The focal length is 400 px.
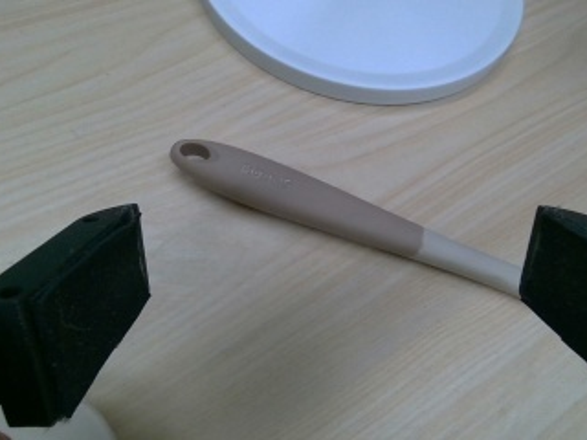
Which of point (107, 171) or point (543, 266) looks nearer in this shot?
point (543, 266)

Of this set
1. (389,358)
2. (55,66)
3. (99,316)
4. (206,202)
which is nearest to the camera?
(99,316)

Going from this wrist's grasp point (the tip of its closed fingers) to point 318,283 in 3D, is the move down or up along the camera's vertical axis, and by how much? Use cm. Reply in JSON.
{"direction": "down", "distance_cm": 2.6}

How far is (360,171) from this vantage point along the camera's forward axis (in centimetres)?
20.0

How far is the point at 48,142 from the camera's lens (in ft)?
0.622

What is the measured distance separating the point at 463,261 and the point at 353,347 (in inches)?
2.47

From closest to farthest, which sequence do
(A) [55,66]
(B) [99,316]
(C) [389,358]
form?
1. (B) [99,316]
2. (C) [389,358]
3. (A) [55,66]

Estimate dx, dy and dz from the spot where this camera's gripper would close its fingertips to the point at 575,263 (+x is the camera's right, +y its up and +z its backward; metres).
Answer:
(0.043, -0.007, 0.034)

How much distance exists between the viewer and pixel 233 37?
0.717ft

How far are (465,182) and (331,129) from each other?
75 millimetres

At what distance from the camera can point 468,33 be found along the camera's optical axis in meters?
0.233

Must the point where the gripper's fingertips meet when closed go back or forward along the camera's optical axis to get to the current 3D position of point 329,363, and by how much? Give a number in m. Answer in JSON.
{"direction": "forward", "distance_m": 0.051}

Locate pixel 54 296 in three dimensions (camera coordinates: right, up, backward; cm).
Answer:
(-3.8, -1.2, -6.5)

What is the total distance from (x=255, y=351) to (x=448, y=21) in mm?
217

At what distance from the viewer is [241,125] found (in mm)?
204

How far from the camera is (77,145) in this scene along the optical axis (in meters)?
0.190

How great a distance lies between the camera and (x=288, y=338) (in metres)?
0.164

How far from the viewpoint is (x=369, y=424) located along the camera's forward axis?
0.505ft

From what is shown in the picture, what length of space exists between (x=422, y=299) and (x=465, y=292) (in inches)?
0.83

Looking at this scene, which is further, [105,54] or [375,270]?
[105,54]

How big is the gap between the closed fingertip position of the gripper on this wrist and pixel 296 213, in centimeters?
6.6

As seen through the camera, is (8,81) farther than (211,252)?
Yes

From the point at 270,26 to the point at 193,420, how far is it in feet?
0.646

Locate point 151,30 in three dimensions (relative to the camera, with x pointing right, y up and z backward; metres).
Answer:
(-0.079, 0.106, -0.223)

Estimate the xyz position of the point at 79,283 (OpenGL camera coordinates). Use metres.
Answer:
(-0.038, -0.011, -0.071)

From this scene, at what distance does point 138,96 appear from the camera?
0.672 ft
